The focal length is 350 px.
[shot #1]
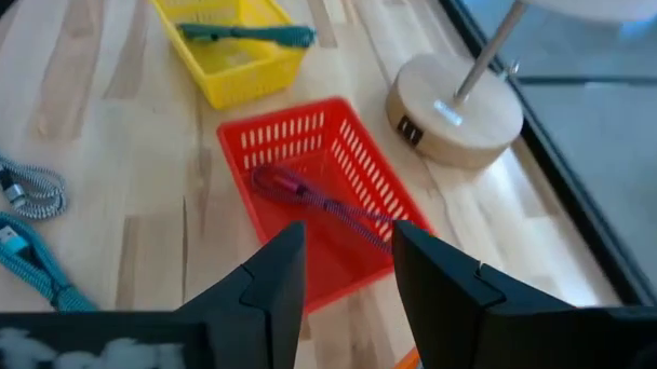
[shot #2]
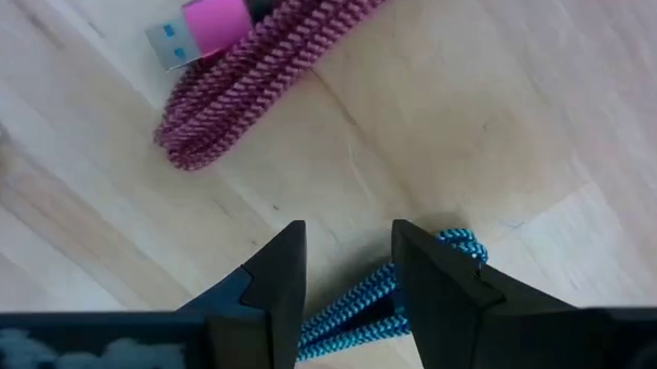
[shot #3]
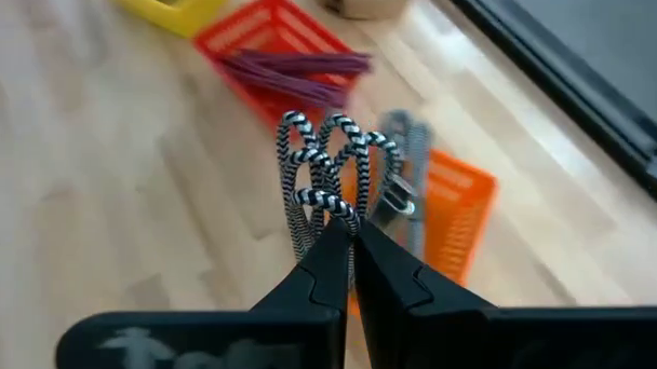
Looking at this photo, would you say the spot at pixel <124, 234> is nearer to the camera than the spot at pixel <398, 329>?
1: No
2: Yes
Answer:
1
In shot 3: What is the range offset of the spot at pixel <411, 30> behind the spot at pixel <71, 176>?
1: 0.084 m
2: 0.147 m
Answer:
1
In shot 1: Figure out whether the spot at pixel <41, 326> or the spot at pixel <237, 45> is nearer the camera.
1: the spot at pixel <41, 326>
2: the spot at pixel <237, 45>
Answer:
1
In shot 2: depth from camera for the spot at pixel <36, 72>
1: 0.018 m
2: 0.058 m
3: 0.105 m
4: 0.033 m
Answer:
3
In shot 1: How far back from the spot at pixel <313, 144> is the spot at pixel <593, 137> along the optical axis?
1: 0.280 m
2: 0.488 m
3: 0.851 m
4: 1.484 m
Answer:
4
